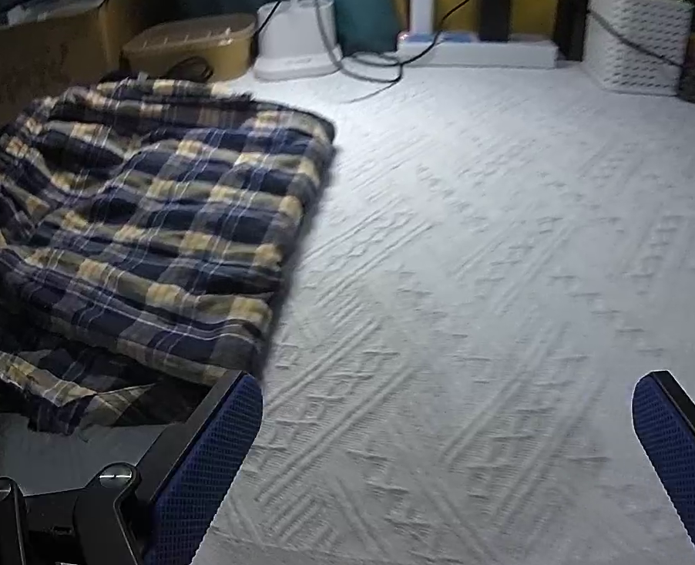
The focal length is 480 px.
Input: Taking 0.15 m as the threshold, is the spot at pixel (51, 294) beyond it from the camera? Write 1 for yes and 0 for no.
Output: 1
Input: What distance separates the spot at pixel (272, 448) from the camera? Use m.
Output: About 0.204 m.
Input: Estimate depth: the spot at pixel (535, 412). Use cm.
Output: 19.7 cm, roughly.
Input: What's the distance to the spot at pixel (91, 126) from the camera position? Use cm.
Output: That's 32.0 cm.
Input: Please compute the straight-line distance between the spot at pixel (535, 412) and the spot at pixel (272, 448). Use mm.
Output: Around 120 mm.
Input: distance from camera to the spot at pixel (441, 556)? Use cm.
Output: The depth is 16.0 cm.
